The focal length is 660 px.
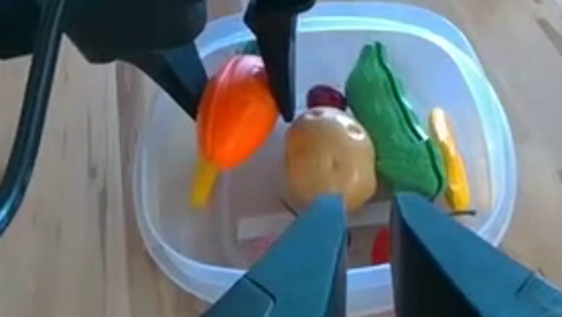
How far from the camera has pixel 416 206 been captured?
10.0 cm

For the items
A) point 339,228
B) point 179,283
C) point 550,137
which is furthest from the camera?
point 550,137

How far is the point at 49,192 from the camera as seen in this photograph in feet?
1.235

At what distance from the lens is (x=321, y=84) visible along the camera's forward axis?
0.366 metres

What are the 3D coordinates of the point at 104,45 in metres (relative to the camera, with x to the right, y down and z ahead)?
(-0.060, -0.039, 0.226)

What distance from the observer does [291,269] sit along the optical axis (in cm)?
7.8

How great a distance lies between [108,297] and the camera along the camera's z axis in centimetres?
33.2

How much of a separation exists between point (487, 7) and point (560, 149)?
0.427 ft

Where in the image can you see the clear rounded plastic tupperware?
[481, 127]

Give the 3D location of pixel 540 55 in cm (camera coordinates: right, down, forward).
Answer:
(16.7, -6.6, 41.1)

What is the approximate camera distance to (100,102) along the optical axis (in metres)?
0.420

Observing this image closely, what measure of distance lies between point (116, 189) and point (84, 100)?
3.17 inches

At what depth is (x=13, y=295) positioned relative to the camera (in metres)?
0.338

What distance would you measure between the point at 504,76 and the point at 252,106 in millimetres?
172

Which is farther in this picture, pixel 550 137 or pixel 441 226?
pixel 550 137

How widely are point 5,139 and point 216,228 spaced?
15.7cm

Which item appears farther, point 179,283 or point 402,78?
point 402,78

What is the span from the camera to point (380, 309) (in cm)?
31.1
